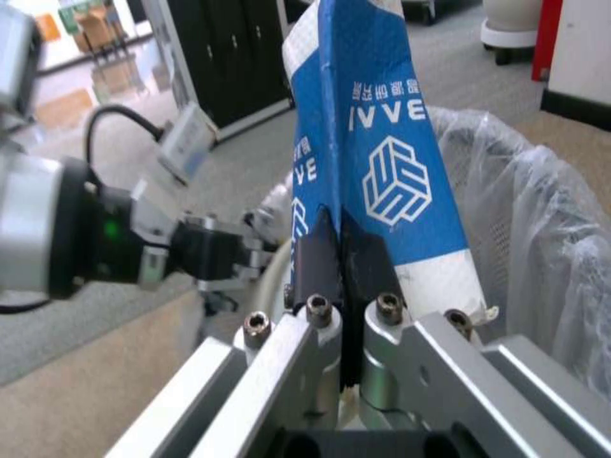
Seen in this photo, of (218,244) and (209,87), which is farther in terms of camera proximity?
(209,87)

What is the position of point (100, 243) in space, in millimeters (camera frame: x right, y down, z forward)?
(-112, 6, 168)

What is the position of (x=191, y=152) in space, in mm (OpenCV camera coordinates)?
(-75, -37, 204)

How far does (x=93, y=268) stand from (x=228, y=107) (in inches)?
48.42

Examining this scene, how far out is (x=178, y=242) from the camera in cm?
18.4

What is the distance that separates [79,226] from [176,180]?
0.06 metres

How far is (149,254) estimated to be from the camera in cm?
17.7

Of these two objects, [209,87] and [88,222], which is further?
[209,87]

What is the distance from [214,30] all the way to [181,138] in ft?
3.80

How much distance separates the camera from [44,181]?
0.504ft

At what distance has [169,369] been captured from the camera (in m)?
0.62

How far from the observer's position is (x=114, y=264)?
172 millimetres

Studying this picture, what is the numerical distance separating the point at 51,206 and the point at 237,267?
98 millimetres

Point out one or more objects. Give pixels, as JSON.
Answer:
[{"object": "cup", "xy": [382, 166]}]

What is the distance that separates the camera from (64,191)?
0.514ft

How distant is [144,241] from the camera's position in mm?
177

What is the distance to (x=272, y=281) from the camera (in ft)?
0.71
